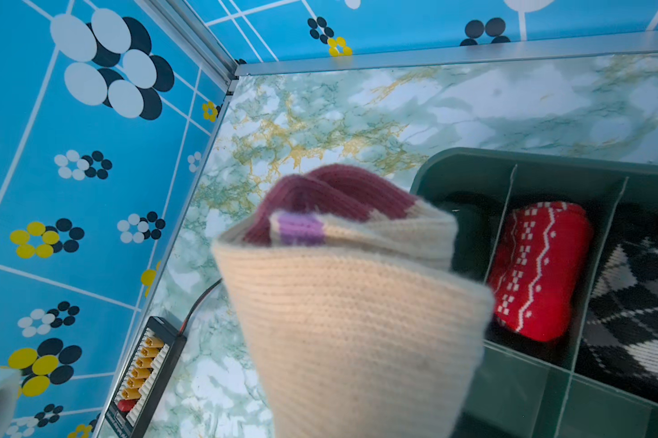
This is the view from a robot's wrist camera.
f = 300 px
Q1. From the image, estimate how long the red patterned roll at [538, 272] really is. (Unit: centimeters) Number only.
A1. 9.0

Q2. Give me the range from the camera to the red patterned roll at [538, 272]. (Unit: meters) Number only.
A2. 0.204

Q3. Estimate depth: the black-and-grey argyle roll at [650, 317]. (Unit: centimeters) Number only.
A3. 17.0

